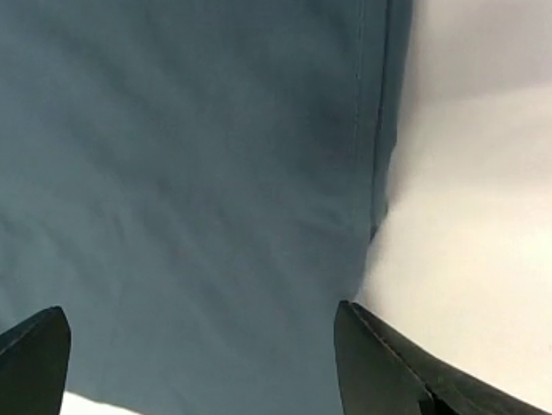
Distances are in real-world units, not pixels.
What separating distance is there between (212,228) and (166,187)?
0.078 ft

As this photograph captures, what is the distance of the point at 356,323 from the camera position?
0.130 m

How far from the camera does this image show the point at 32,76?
210 millimetres

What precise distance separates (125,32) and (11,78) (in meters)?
0.052

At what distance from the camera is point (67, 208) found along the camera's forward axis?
0.249 metres

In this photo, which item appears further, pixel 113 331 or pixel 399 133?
pixel 113 331

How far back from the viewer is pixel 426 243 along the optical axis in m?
0.218

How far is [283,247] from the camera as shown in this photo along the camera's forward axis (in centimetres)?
23.4

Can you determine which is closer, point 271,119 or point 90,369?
point 271,119

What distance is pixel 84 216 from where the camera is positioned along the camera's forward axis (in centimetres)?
25.0

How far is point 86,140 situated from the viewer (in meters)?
0.223

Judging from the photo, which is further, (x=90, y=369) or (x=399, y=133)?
(x=90, y=369)

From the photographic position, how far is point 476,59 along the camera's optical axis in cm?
17.3

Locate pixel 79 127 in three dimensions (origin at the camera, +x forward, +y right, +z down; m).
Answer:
(0.220, -0.070, -0.029)

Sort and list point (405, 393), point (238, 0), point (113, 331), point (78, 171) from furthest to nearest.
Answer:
point (113, 331)
point (78, 171)
point (238, 0)
point (405, 393)

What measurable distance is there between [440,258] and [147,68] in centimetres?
11.8

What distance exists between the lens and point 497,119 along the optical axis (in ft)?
0.598

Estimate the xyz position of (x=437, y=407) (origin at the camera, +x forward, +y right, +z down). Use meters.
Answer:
(0.087, 0.022, 0.028)

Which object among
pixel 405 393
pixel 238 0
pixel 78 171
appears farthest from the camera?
pixel 78 171

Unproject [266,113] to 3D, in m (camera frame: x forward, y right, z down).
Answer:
(0.198, -0.003, -0.029)

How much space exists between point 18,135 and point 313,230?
0.116 meters

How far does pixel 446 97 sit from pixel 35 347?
128mm

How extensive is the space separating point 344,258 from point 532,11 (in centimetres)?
10.3
